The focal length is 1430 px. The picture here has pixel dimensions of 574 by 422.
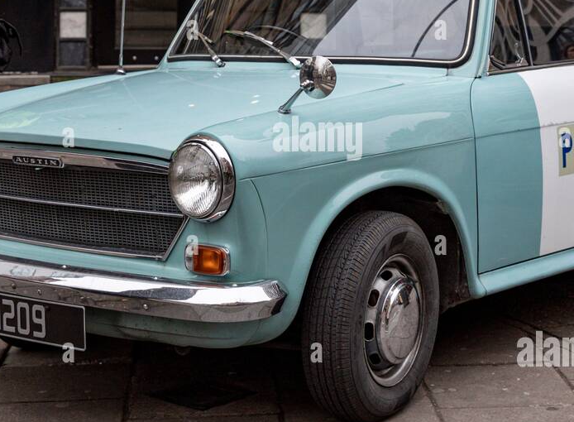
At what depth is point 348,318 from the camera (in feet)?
14.9

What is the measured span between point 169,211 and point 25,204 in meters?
0.65

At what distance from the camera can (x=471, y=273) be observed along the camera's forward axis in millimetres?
5142

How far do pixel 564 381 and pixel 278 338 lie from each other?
1.20 meters

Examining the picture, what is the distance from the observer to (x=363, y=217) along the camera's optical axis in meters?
4.73

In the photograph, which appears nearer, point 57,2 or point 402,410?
point 402,410

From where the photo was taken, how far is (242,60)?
5.67m

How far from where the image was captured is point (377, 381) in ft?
15.7

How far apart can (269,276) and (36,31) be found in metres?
9.67

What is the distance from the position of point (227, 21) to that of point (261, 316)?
1919mm

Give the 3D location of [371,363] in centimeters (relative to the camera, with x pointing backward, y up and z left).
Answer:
(-479, -51, -28)

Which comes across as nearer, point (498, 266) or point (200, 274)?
point (200, 274)

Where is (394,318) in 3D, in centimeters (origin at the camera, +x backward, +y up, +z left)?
(-479, -36, -36)

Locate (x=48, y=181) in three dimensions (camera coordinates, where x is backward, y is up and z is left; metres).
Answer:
(-4.74, 0.10, 0.79)

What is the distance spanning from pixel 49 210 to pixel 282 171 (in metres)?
0.87

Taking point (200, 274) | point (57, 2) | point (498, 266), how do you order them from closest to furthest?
point (200, 274)
point (498, 266)
point (57, 2)

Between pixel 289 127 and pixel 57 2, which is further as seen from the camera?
pixel 57 2

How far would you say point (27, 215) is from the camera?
483cm

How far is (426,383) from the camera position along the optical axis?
531cm

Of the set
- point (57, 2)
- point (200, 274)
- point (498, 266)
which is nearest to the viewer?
point (200, 274)

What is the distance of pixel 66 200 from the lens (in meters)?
4.69

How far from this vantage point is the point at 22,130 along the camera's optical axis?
187 inches

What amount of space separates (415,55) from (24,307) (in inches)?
68.8
